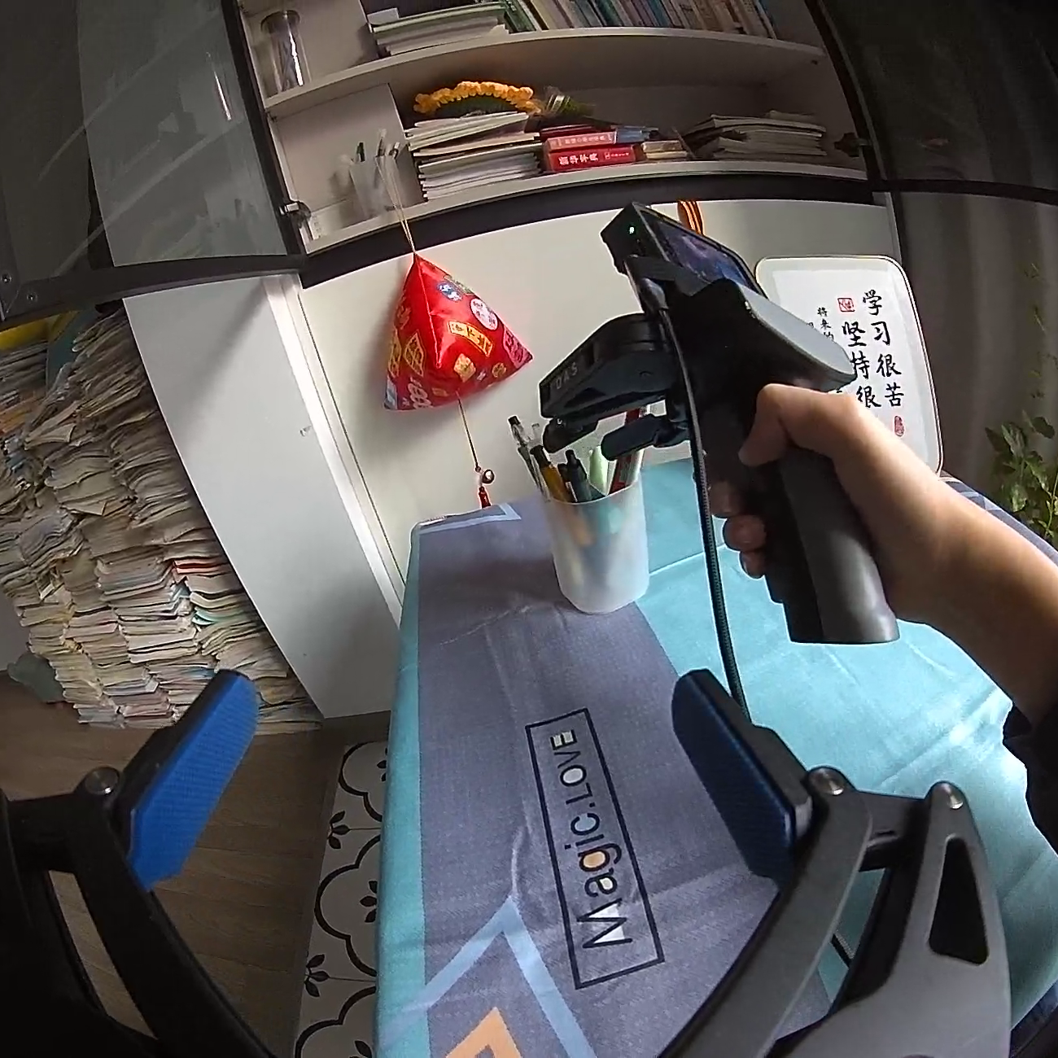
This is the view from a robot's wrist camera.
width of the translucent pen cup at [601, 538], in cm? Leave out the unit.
6.8
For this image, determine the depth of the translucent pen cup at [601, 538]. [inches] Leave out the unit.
12.9
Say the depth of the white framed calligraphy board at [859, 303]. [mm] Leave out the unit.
351
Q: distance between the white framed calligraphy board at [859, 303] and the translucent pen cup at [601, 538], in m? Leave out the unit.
0.387
